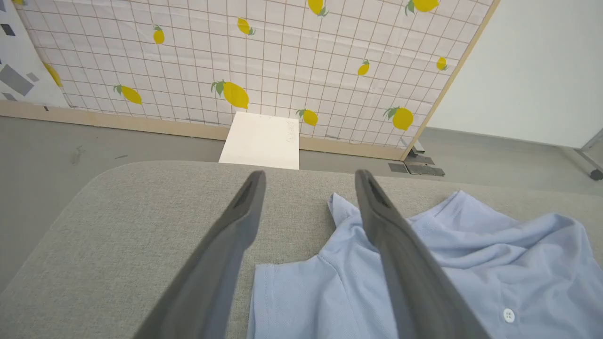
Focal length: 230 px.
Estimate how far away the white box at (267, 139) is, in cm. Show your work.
True size ≈ 20.7 cm
Edge pixels: (227, 136), (299, 143)
Apparent size = √((299 − 227)² + (143 − 136)²) = 72 px
Depth = focal length × true size ÷ apparent size = 230 × 20.7 ÷ 72 = 66.1 cm
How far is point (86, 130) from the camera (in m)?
0.761
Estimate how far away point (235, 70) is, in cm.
65.9
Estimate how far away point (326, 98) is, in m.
0.725
